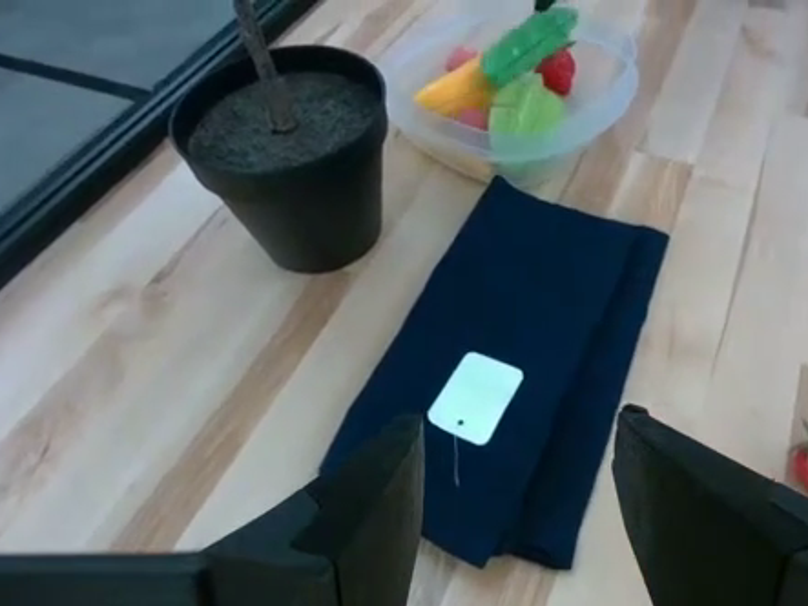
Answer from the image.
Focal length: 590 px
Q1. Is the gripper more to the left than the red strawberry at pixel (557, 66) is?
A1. yes

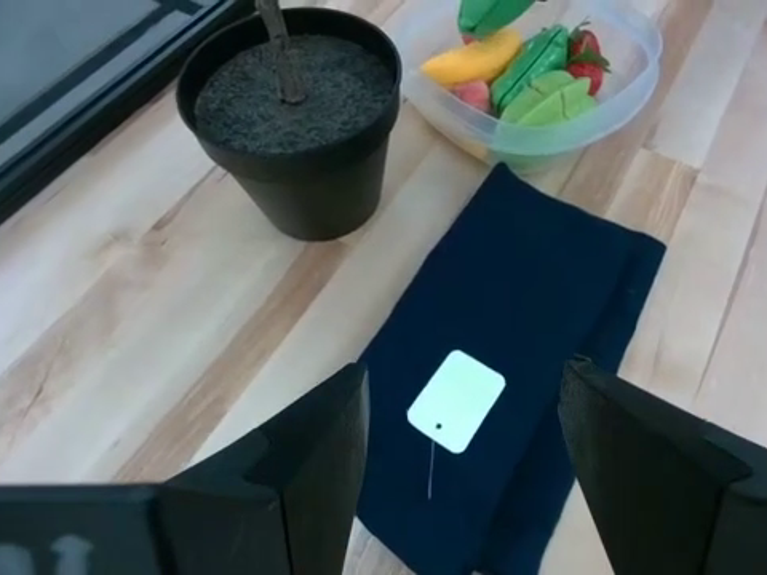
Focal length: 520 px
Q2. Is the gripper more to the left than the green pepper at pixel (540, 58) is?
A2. yes

